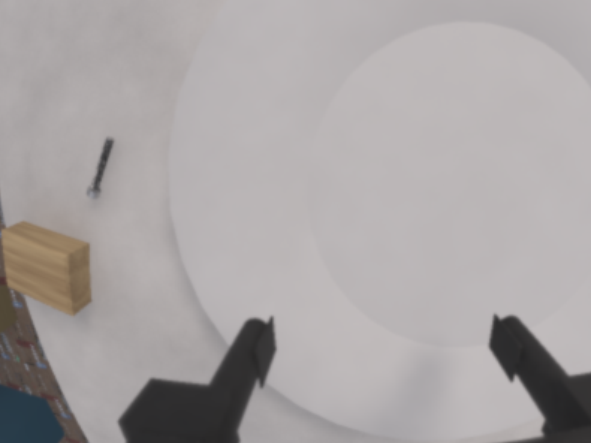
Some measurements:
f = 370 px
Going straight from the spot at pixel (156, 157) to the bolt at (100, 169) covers 26 mm.
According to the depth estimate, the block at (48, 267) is 136 mm from the camera.
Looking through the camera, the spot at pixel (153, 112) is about 131 mm away.
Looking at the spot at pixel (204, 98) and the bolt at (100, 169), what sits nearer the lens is the spot at pixel (204, 98).
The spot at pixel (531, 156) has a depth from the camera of 110 mm.
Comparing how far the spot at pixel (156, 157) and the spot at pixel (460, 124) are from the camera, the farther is the spot at pixel (156, 157).
